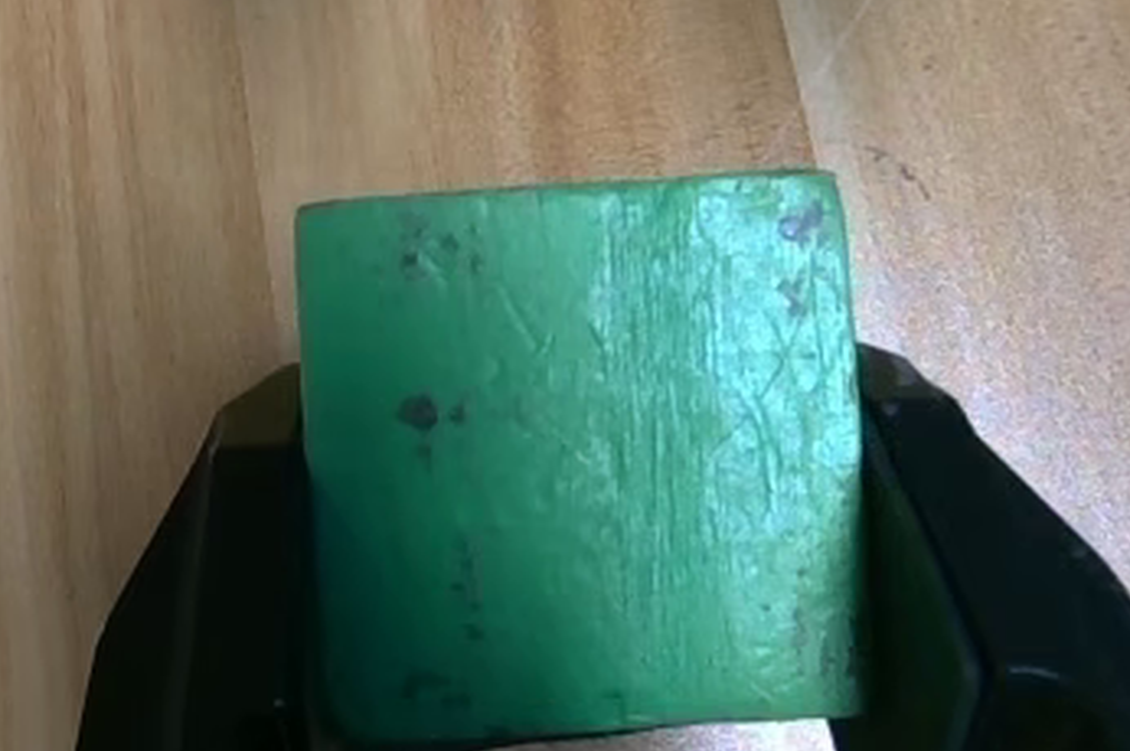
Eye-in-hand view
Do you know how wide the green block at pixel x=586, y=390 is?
39 millimetres
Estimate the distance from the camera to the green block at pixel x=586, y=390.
92 millimetres
